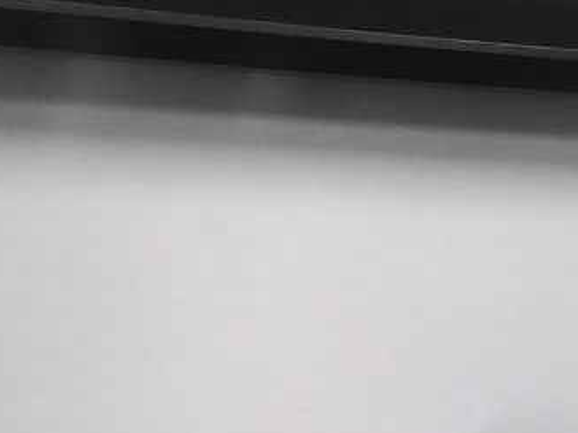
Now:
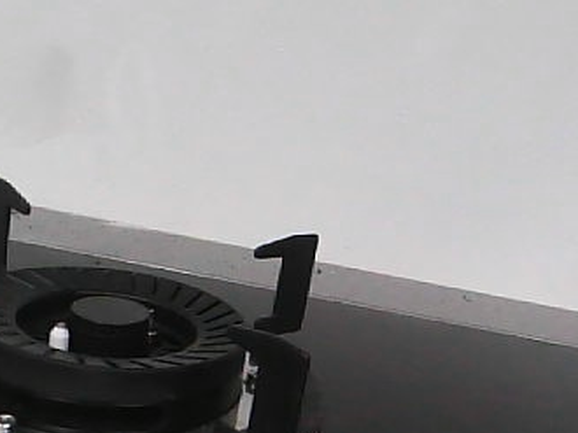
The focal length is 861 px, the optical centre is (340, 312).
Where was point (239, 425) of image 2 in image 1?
out of view
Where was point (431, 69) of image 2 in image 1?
[198, 324]
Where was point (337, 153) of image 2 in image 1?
[119, 417]
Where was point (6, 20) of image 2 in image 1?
out of view
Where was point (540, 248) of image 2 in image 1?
out of view
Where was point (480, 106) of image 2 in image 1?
[252, 349]
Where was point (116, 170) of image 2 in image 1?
out of view
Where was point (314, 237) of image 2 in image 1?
out of view
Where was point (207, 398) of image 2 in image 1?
out of view
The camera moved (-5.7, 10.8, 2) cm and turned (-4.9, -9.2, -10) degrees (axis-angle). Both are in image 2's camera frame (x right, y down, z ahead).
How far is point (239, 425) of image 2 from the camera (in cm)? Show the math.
Match in image 1: out of view, so can't triangulate
Estimated depth ≈ 32.7 cm
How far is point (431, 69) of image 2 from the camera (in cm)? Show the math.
Match in image 1: (198, 324)
Lens distortion: small
Without the rotation = (198, 324) rotated by (4.9, 9.2, 10) degrees = (343, 238)
Shift in y = 238 - 69 = 169 px
Pixels from centre = 238 - 312 = -74 px
Depth = (focal length × move down - pixels from centre × move ahead) / shift = (861 × 10.8 - (-74) × 2) / 169 = (9298.8 - (-148)) / 169 = 9446.8 / 169 = 55.9 cm
